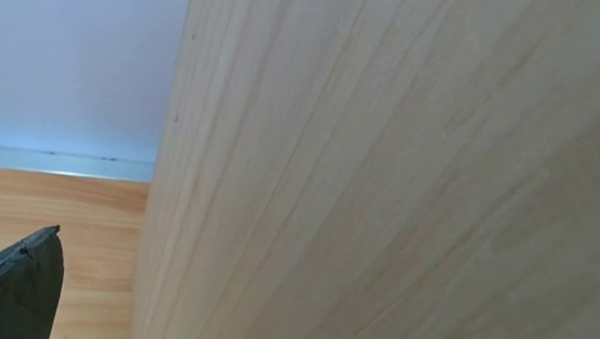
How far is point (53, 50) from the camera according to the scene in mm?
379

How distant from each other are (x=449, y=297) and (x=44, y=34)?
1.214ft

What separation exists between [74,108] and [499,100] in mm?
409

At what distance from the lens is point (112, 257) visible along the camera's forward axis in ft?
1.319

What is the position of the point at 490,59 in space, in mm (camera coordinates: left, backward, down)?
(-26, -80, -15)

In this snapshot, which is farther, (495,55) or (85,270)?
(85,270)

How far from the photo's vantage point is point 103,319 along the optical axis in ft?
1.212

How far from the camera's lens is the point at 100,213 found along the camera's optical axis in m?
0.422

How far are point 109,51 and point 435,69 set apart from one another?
0.348 meters

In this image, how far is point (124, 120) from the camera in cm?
44.3

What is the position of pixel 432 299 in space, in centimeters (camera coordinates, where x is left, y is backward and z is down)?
(-2.0, -8.7, 2.0)

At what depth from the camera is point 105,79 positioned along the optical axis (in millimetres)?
408

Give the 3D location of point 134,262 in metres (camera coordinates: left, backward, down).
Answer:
(0.128, -0.405, 0.072)

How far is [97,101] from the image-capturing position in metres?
0.424

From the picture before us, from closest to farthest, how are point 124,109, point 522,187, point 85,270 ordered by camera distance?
point 522,187 < point 85,270 < point 124,109

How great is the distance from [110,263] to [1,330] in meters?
0.314

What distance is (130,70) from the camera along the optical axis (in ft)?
1.328

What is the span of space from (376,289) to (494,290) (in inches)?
1.11

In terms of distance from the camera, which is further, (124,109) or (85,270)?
(124,109)

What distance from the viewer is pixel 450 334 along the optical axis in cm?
8.2

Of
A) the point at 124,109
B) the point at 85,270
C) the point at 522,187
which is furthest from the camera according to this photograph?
the point at 124,109

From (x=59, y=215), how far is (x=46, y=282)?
1.016ft
